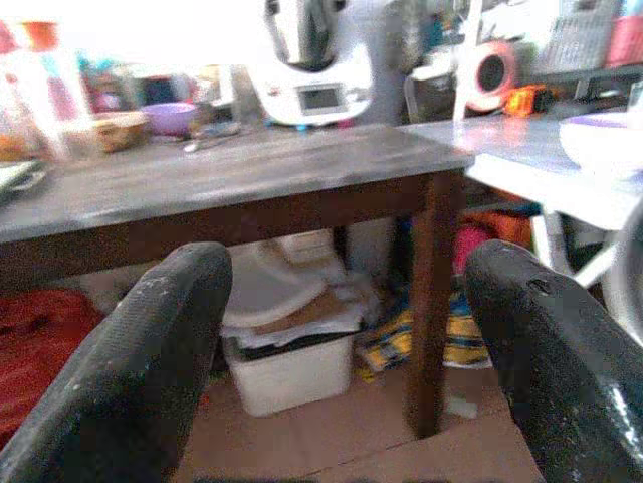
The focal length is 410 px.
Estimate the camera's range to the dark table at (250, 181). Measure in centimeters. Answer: around 59.8 centimeters
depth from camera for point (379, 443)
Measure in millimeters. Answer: around 941 millimeters
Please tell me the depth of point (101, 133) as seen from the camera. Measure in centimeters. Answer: around 77.4 centimeters
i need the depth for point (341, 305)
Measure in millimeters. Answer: around 1002 millimeters
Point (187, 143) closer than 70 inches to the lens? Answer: yes
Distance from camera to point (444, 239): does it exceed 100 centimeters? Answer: no
